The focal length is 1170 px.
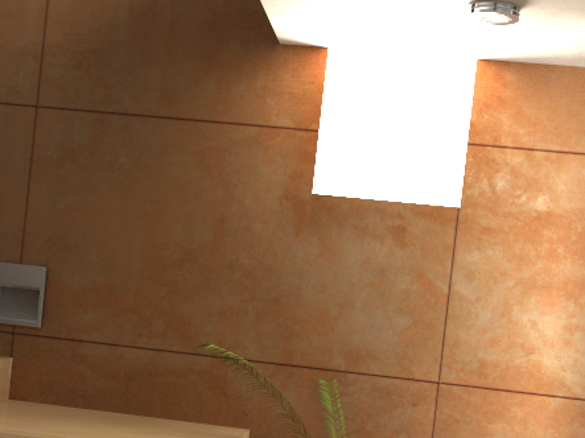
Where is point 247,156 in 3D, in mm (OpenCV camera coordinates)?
(-188, -257, 4896)

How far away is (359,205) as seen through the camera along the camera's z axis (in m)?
4.84

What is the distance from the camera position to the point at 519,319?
187 inches

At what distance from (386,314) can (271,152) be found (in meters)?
0.82

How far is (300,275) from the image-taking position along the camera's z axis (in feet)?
15.9

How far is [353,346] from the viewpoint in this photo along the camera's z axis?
15.7ft

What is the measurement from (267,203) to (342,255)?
0.38m

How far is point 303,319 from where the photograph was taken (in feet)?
15.8

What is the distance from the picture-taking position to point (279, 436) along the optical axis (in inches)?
189

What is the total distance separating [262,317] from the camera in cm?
484

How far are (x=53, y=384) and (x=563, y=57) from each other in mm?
2455

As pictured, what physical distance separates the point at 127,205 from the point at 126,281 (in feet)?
1.06

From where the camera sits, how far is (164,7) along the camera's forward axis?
4.98 m

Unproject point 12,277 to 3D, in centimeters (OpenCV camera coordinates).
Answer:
(-119, 25, 493)

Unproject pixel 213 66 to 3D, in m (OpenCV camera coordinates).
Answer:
(-0.33, -0.63, 4.94)

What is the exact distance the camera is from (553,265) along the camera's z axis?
4.75 metres

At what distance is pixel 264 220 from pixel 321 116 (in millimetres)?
490

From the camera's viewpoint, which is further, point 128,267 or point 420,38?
point 128,267

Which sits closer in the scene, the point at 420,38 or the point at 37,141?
the point at 420,38

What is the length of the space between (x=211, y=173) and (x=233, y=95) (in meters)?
0.33
